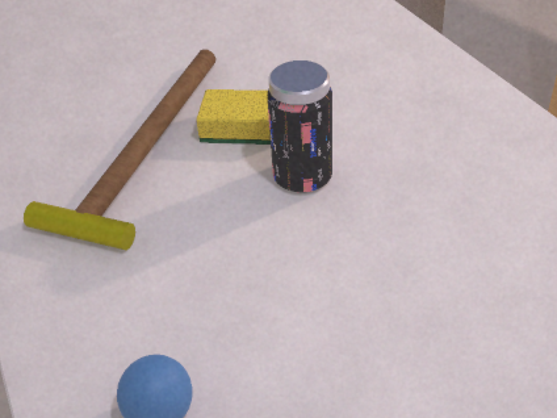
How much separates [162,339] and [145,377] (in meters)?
0.094

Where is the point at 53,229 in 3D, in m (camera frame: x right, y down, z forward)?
(-0.220, 0.020, 0.712)

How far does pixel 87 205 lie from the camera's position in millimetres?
718

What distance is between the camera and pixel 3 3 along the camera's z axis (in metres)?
1.094

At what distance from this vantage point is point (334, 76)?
90.4cm

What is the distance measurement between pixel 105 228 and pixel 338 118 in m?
0.302

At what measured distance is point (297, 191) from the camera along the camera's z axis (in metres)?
0.744

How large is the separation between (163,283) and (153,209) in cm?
10.1

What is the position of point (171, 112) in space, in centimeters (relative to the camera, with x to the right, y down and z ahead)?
(-12.3, -11.1, 83.5)

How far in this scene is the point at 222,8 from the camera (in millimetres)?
1046

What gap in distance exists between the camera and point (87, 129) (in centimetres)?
85.1

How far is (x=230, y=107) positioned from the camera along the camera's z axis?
2.662 ft

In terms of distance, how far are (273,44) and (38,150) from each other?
33.9cm

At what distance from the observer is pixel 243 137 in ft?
2.653

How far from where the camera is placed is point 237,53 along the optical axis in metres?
0.956

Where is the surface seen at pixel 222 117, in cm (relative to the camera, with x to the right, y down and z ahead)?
(-6.1, -10.0, 79.8)
